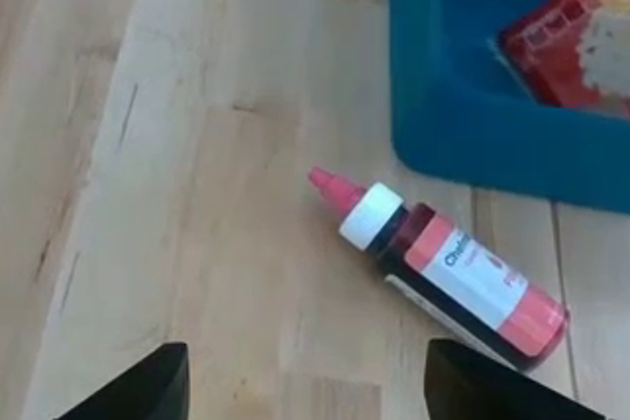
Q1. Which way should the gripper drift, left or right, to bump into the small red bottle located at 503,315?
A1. right

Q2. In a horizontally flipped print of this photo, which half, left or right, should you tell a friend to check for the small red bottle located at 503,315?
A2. left

